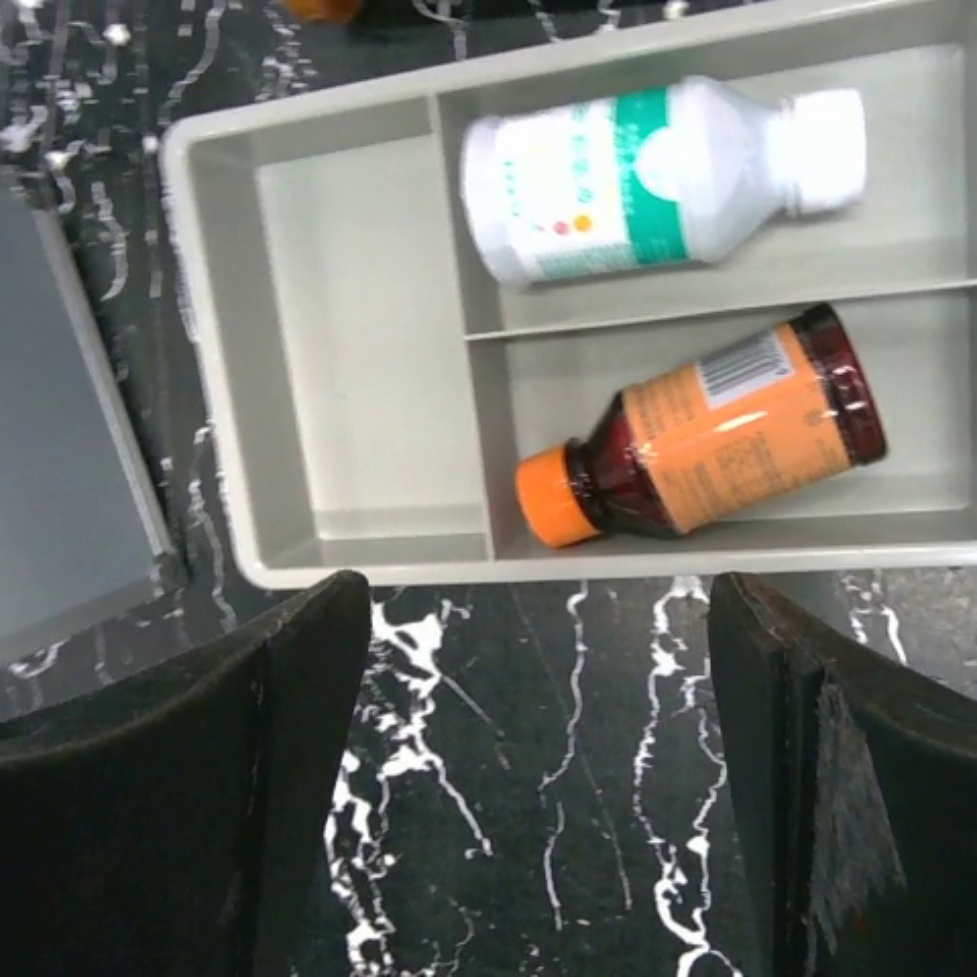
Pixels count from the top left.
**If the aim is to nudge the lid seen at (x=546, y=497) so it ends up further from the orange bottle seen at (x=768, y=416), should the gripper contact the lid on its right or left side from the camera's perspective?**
Right.

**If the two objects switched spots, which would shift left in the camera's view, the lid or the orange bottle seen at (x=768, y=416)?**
The orange bottle.

